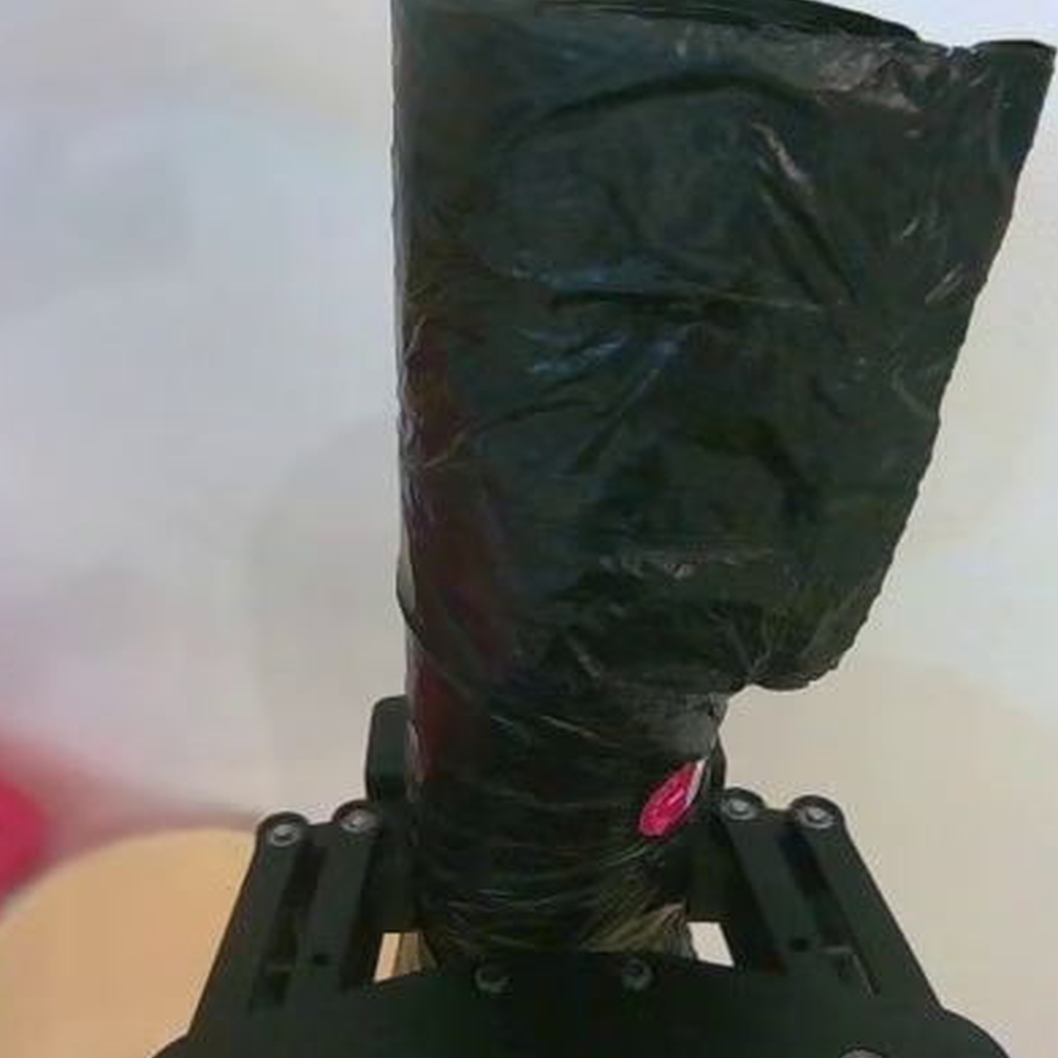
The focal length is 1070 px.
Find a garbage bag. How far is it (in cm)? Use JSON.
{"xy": [703, 212], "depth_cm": 7.7}
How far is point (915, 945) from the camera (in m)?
0.252
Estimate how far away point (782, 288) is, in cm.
8.1
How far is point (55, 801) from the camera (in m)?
0.316
